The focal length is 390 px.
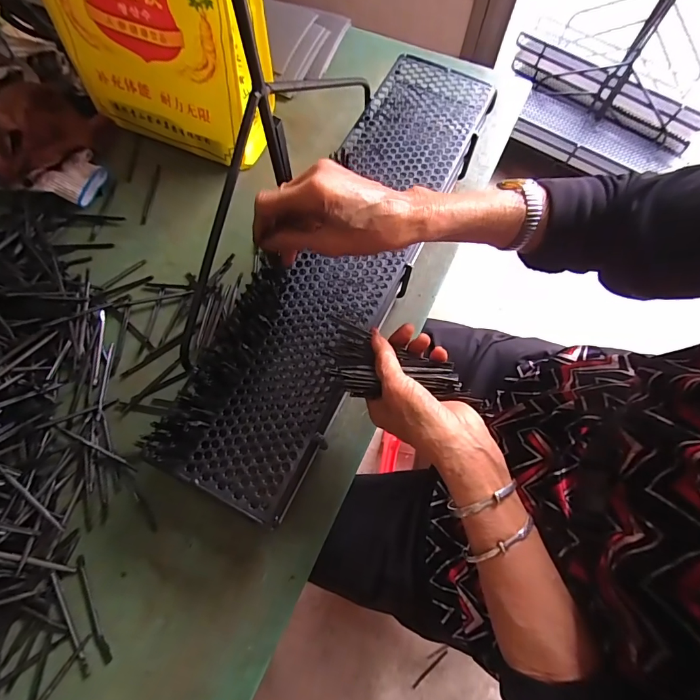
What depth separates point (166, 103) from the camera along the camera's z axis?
21.34 inches

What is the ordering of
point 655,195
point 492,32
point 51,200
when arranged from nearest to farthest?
point 655,195, point 51,200, point 492,32

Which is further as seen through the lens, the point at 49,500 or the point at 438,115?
the point at 438,115

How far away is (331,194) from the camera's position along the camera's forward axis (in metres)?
0.285

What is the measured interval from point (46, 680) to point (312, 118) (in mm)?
762

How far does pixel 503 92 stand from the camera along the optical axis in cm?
62.9

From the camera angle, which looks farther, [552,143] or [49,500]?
[552,143]

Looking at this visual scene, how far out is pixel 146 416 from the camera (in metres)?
0.460

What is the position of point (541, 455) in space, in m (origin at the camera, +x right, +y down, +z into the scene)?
(0.178, 0.098, 0.360)

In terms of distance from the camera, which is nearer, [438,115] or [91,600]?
[91,600]

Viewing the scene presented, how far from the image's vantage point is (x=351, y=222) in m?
0.294

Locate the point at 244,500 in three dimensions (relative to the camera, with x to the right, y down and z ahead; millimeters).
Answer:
(-96, 137, 352)

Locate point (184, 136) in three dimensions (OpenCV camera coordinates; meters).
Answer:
(-0.245, -0.317, 0.572)

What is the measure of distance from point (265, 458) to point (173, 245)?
35.9 cm

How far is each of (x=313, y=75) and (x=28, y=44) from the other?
42.5 cm

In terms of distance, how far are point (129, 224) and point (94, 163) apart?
0.124 m

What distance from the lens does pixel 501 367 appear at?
1.650ft

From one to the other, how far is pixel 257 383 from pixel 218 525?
17.1 cm

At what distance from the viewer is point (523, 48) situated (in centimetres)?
128.4

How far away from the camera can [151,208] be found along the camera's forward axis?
568 mm

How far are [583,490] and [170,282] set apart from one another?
1.725 feet

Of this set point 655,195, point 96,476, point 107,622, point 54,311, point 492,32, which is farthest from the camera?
point 492,32

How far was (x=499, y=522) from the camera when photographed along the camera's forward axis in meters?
0.276
